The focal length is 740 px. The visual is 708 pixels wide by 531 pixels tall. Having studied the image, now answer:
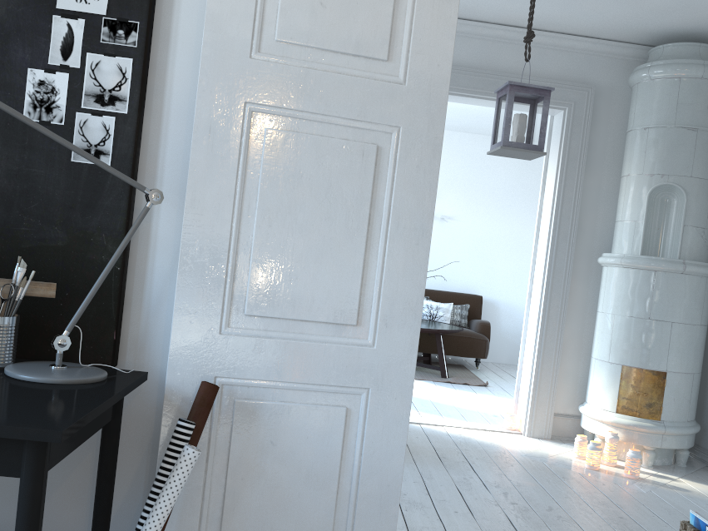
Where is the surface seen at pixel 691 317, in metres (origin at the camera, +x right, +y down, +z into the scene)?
(2.14, 0.33, 4.62)

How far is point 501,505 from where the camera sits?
3.56 m

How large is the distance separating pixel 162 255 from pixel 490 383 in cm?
587

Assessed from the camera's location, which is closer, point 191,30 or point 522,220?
point 191,30

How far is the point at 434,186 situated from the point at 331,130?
12.6 inches

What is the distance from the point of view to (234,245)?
1933 millimetres

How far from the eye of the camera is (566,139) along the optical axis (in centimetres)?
514

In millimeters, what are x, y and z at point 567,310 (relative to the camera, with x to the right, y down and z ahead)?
(1524, 317, 5214)

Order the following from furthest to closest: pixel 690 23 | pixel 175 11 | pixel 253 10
1. pixel 690 23
2. pixel 175 11
3. pixel 253 10

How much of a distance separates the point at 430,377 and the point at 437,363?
3.77 feet

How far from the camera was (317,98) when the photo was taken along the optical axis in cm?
196

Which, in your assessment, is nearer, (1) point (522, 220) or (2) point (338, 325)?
(2) point (338, 325)

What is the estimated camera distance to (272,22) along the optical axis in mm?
1939

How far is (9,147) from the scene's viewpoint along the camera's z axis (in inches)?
78.7

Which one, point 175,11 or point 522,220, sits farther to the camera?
point 522,220

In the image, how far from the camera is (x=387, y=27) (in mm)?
1992

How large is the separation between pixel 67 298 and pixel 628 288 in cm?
372

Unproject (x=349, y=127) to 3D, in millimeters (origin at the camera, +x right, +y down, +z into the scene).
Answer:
(-13, -368, 1987)

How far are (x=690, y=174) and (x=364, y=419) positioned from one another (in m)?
3.51

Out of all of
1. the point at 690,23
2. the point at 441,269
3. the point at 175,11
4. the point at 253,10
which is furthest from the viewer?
the point at 441,269

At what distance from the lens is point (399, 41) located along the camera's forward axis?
6.59 feet

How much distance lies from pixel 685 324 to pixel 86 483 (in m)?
3.82

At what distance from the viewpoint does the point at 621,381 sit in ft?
15.4
